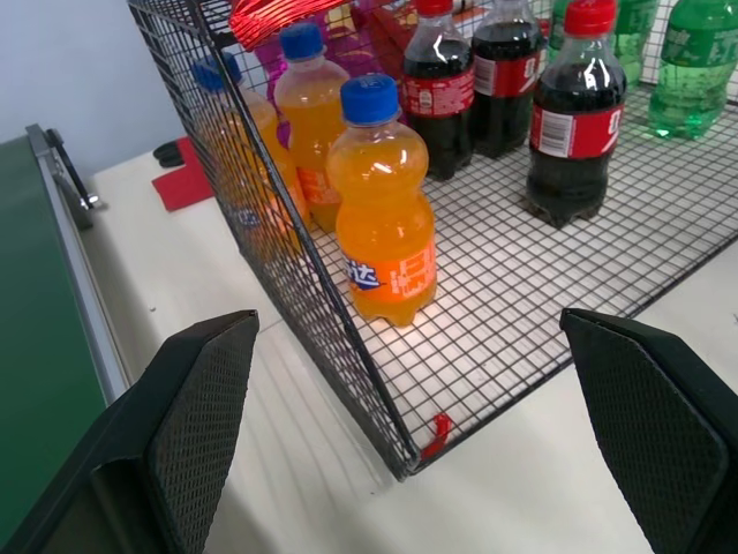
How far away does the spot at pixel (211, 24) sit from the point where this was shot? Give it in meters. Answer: 0.16 meters
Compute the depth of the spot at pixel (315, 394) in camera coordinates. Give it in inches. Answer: 11 inches
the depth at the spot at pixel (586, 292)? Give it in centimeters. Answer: 30 centimeters
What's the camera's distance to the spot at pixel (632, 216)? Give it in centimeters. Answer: 35 centimeters
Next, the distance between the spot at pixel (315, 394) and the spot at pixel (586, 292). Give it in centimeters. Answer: 19 centimeters
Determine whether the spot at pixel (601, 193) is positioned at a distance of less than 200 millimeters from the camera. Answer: no
